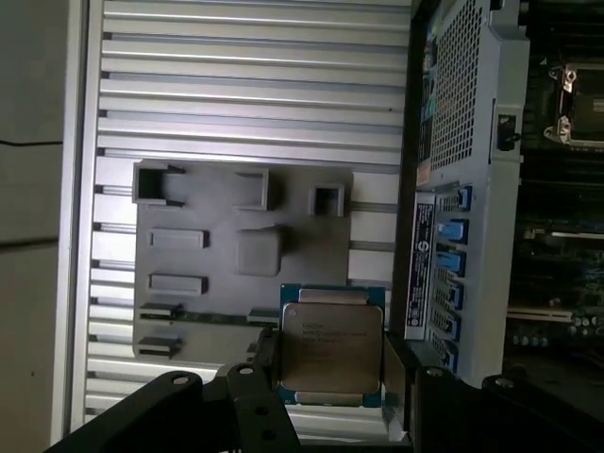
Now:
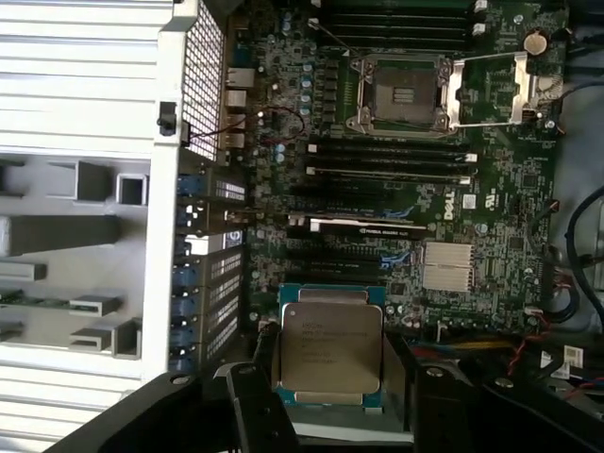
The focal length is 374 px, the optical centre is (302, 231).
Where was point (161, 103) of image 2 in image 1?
[500, 116]
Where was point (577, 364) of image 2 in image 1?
out of view
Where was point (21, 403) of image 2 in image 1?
hidden
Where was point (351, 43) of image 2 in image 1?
[550, 52]
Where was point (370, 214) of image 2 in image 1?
[565, 225]
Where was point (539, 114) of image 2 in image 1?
out of view
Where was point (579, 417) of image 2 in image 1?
on the gripper
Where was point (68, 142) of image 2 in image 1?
[232, 148]
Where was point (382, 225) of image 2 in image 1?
out of view
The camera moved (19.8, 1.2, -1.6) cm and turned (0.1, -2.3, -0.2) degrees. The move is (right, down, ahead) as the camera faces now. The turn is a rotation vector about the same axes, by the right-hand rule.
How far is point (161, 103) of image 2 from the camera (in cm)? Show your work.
Match in image 1: (500, 116)
Lens distortion: small
Corrected for the turn = (500, 116) rotated by (-0.1, 2.3, 0.2) degrees = (520, 115)
Shift in x = 520 - 161 = 359 px
Pixels from centre = 520 - 302 = 218 px
Depth = (focal length × move right - pixels from centre × move ahead) / shift = (374 × 19.8 - 218 × (-1.6)) / 359 = (7405.2 - (-348.8)) / 359 = 7754 / 359 = 21.6 cm
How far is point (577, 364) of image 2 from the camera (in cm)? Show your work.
Match in image 1: out of view, so can't triangulate
Estimated depth ≈ 30.4 cm
